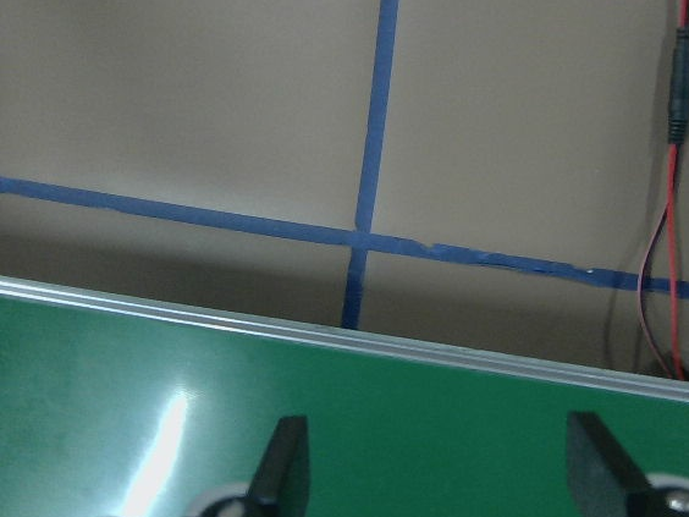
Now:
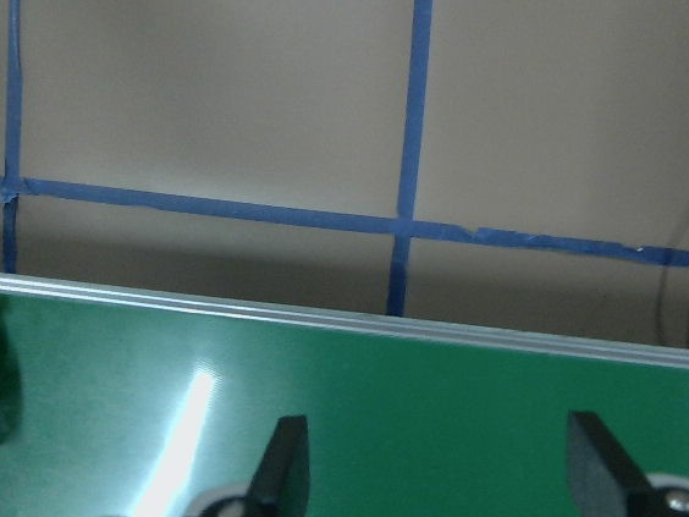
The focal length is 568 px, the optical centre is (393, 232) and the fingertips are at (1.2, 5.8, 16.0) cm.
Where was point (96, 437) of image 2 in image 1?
[74, 439]
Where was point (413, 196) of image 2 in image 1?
[371, 209]
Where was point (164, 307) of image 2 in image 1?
[138, 314]
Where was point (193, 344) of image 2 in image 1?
[172, 351]
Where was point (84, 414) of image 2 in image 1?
[61, 417]
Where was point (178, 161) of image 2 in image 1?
[143, 166]
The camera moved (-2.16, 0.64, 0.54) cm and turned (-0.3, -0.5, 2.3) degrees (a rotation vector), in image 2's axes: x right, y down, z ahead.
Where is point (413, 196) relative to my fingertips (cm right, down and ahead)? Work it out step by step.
In image 1: (371, 209)
Lens distortion: small
Corrected for the turn = (371, 209) rotated by (0.3, 0.5, -2.3) degrees = (375, 207)
Parallax in x = 375 - 413 = -38 px
Pixels from centre = 375 - 393 = -18 px
Depth = (focal length × move right - pixels from centre × move ahead) / parallax = (568 × (-2.16) - (-18) × 0.54) / (-38) = (-1226.88 - (-9.72)) / (-38) = -1217.16 / (-38) = 32.0 cm
Right of the camera = (x - centre x) × depth / focal length = (413 - 393) × 32.0 / 568 = 1.1 cm
Down from the camera = (y - centre y) × depth / focal length = (196 - 232) × 32.0 / 568 = -2.0 cm
Offset = (right, down, depth) - fingertips = (1.1, -2.0, 32.0) - (1.2, 5.8, 16.0) = (-0.1, -7.8, 16.0) cm
Would closing now pinch that exact spot? no
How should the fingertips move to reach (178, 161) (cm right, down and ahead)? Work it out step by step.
In image 1: (143, 166)
Lens distortion: small
Corrected for the turn = (143, 166) rotated by (0.3, 0.5, -2.3) degrees = (146, 173)
Parallax in x = 146 - 178 = -32 px
Pixels from centre = 146 - 393 = -247 px
Depth = (focal length × move right - pixels from centre × move ahead) / parallax = (568 × (-2.16) - (-247) × 0.54) / (-32) = (-1226.88 - (-133.38)) / (-32) = -1093.5 / (-32) = 34.2 cm
Right of the camera = (x - centre x) × depth / focal length = (178 - 393) × 34.2 / 568 = -12.9 cm
Down from the camera = (y - centre y) × depth / focal length = (161 - 232) × 34.2 / 568 = -4.3 cm
Offset = (right, down, depth) - fingertips = (-12.9, -4.3, 34.2) - (1.2, 5.8, 16.0) = (-14.1, -10.1, 18.2) cm
Would closing now pinch that exact spot? no
